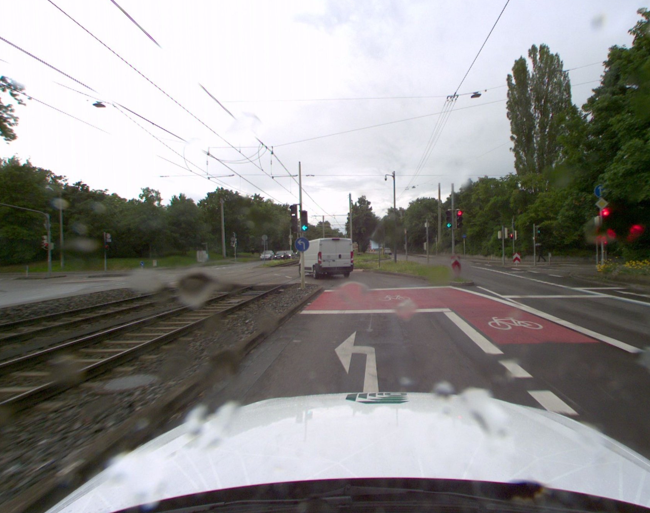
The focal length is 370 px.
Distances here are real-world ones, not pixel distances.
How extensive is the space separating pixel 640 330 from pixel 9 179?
6278cm

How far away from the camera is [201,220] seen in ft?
202

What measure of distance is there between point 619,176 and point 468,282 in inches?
268

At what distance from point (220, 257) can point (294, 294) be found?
54.7 m

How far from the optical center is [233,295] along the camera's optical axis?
15.8 meters

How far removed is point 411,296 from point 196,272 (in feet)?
84.7

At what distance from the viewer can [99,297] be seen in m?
14.8

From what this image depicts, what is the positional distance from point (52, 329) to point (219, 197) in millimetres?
67649

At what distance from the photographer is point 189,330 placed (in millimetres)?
8488

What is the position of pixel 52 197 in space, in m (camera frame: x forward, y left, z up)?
(56.19, 36.66, 8.02)

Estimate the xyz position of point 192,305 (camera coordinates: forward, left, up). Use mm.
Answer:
(12329, 4037, -1491)

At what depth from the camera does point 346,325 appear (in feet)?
25.1

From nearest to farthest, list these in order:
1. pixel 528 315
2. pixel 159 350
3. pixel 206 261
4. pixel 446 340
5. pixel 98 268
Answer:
pixel 446 340, pixel 159 350, pixel 528 315, pixel 98 268, pixel 206 261

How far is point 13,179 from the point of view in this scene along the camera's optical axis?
50.8 metres

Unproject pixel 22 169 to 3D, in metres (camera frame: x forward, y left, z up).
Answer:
(52.25, 37.52, 10.86)

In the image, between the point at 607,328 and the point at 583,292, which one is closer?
the point at 607,328

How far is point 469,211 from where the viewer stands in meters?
44.4

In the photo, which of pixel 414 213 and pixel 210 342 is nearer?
pixel 210 342

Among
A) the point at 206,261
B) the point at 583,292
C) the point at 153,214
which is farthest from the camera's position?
the point at 206,261

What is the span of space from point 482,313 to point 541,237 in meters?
31.0

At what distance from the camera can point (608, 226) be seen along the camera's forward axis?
15393 mm

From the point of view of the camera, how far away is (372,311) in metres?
9.27

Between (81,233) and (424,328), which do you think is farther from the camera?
(81,233)
